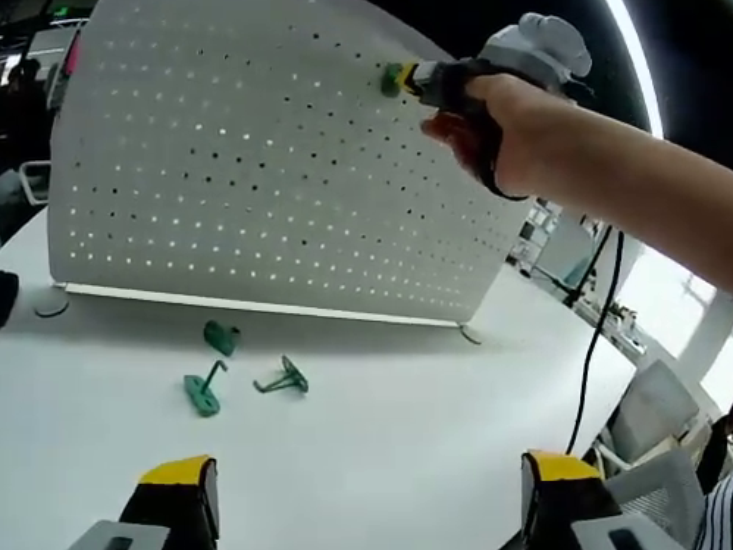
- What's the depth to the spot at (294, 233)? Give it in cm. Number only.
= 36.1
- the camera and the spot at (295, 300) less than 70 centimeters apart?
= Yes.
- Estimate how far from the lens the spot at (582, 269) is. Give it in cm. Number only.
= 178.1
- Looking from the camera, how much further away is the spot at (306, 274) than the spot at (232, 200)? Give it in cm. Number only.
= 8.8
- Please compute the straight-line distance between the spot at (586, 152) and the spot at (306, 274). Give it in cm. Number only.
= 34.0
